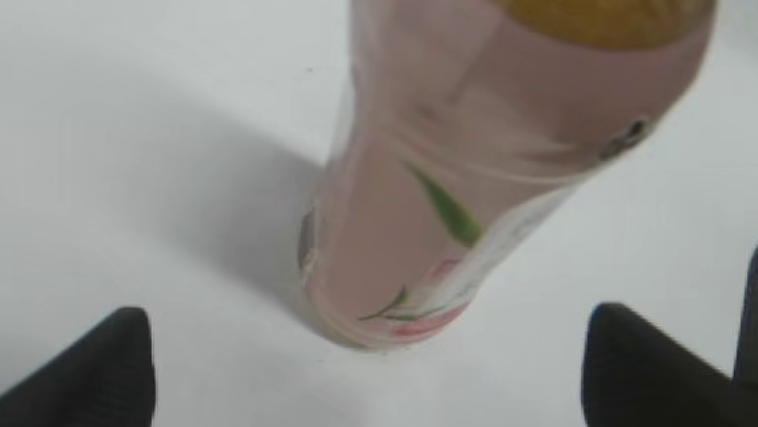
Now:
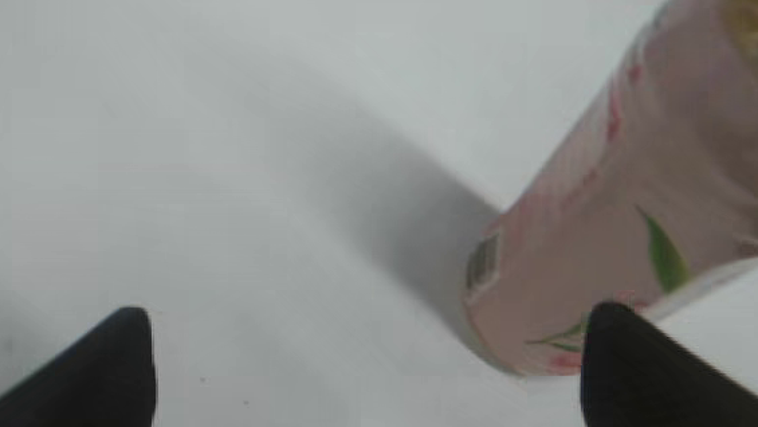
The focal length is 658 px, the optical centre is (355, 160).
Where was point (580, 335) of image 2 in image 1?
[408, 303]
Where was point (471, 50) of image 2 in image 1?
[288, 1]
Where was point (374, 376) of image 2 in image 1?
[211, 390]
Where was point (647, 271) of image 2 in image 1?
[437, 231]
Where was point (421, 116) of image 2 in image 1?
[239, 83]
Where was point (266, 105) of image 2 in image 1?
[49, 101]
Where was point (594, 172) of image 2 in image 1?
[357, 126]
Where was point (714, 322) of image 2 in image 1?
[573, 249]
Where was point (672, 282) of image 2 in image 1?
[470, 238]
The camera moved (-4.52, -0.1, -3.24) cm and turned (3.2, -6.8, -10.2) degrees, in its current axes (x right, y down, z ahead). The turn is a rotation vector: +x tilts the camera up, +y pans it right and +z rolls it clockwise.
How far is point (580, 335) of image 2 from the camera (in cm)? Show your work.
In image 1: (408, 303)
Lens distortion: small
With the camera's turn undone = (408, 303) rotated by (-3.2, 6.8, 10.2) degrees = (458, 359)
Shift in x = 458 − 580 = -122 px
Pixels from centre = 458 − 355 = 103 px
Depth = (focal length × move right − pixels from centre × move ahead) ÷ shift = (658 × (-4.52) − 103 × (-3.24)) ÷ (-122) = (-2974.16 − (-333.72)) ÷ (-122) = -2640.44 ÷ (-122) = 21.6 cm
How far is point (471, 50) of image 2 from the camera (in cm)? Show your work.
In image 1: (288, 1)
Lens distortion: small
With the camera's turn undone = (288, 1) rotated by (-3.2, 6.8, 10.2) degrees = (392, 37)
Shift in x = 392 − 471 = -79 px
Pixels from centre = 392 − 355 = 37 px
Depth = (focal length × move right − pixels from centre × move ahead) ÷ shift = (658 × (-4.52) − 37 × (-3.24)) ÷ (-79) = (-2974.16 − (-119.88)) ÷ (-79) = -2854.28 ÷ (-79) = 36.1 cm
